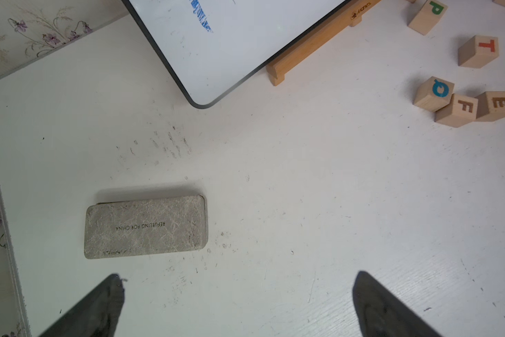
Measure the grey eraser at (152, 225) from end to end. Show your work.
Physical size ≈ 16.6 cm
Edge pixels: (84, 232), (207, 221)
Size in the image = √((207 - 84)² + (232 - 221)²) = 123 px
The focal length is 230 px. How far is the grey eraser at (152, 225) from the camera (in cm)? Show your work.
Depth = focal length · physical size / size in the image = 230 · 16.6 / 123 = 31.0 cm
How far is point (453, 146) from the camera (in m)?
0.323
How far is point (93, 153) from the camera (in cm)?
37.0
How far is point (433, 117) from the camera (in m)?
0.334
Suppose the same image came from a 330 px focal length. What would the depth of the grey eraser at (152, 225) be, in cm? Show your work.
Depth = focal length · physical size / size in the image = 330 · 16.6 / 123 = 44.5 cm
